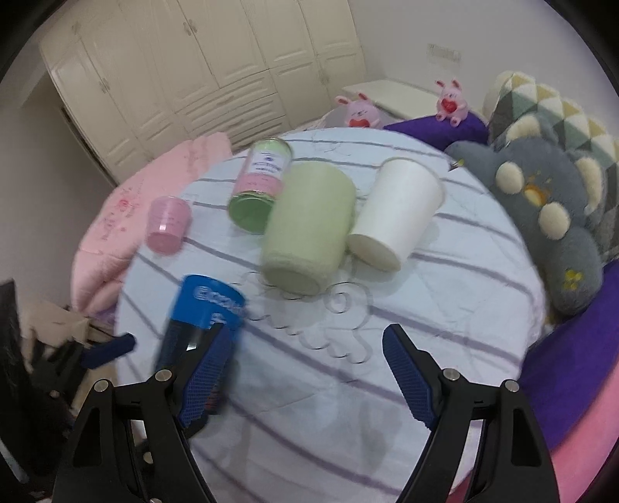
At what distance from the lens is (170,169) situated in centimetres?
101.2

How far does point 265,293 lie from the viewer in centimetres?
22.8

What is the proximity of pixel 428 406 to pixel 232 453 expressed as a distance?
0.540 feet

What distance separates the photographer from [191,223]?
0.337m

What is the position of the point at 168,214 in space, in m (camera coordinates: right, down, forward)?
(-0.191, -0.071, 0.288)

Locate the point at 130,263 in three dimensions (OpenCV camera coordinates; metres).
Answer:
(-0.673, -0.008, 0.738)

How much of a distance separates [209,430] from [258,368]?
75 millimetres

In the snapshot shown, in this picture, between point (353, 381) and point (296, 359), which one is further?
point (296, 359)

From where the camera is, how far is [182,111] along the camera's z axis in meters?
1.376

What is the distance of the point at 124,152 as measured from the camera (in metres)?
1.404

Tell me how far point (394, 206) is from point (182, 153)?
132.0 centimetres

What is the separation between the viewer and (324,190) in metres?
0.194

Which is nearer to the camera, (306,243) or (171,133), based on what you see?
(306,243)

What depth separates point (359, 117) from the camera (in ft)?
1.748

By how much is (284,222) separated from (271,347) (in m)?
0.105

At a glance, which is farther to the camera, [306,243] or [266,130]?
[266,130]

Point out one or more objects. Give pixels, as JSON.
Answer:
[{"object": "grey plush toy", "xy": [542, 217]}]

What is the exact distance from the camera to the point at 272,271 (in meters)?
0.187
